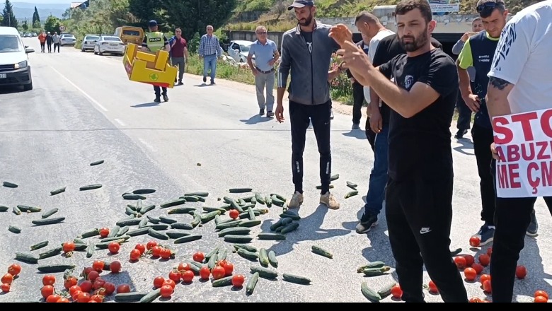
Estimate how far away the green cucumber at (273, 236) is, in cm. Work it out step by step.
Edges: (257, 236), (285, 237)
True size: about 28.4 cm
Size in the image = sqrt((285 - 257)^2 + (237 - 236)^2) = 28 px
Focal length: about 580 px
Depth = focal length * true size / size in the image = 580 * 28.4 / 28 = 588.3 cm
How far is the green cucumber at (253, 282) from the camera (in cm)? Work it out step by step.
Edges: (257, 272), (247, 295)
True size: about 20.0 cm
Size in the image = sqrt((257 - 247)^2 + (295 - 272)^2) = 25 px
Depth = focal length * true size / size in the image = 580 * 20.0 / 25 = 464.0 cm
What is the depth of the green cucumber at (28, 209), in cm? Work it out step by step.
Edges: (16, 207), (41, 209)
True size: about 29.3 cm
Size in the image = sqrt((41 - 16)^2 + (209 - 207)^2) = 25 px
Depth = focal length * true size / size in the image = 580 * 29.3 / 25 = 679.8 cm
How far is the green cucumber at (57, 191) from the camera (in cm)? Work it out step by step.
Edges: (49, 193), (66, 188)
True size: about 22.1 cm
Size in the image = sqrt((66 - 49)^2 + (193 - 188)^2) = 18 px
Depth = focal length * true size / size in the image = 580 * 22.1 / 18 = 712.1 cm
